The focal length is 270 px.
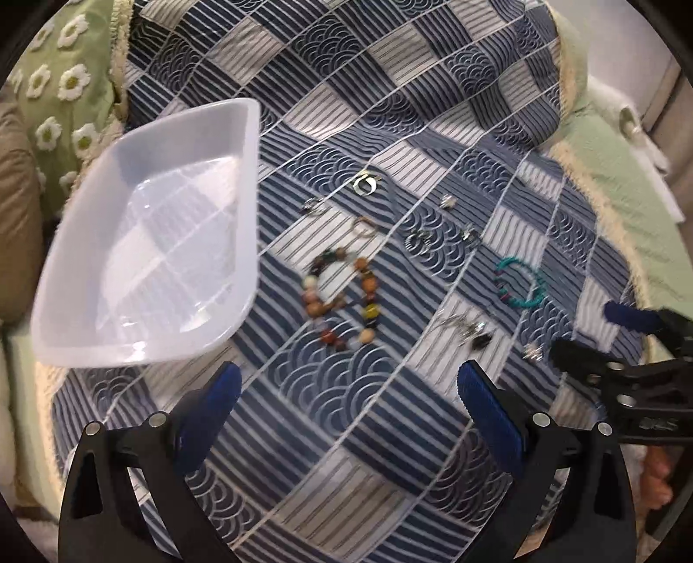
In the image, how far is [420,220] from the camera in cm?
24.8

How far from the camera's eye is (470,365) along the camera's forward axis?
0.327ft

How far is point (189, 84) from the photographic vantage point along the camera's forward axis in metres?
0.236

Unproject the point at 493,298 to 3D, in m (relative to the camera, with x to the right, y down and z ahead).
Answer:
(0.131, 0.015, 0.214)

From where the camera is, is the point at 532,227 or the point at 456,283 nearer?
the point at 456,283

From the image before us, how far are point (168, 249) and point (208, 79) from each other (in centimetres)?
23.4

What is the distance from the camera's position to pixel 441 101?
0.999 feet

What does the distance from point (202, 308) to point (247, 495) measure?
0.480ft

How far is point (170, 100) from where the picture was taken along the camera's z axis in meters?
0.242

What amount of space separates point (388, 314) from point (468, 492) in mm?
158

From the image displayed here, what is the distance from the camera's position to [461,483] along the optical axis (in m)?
0.142

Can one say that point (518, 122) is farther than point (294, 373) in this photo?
Yes

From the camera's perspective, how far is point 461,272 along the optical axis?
0.224 meters

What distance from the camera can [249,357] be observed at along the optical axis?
0.577 ft

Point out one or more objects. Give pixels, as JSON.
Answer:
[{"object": "translucent tray", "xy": [107, 338]}]

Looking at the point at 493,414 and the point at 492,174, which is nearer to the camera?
the point at 493,414

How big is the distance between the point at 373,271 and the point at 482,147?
272mm

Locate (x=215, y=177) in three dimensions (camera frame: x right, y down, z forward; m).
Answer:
(-0.148, -0.120, 0.263)
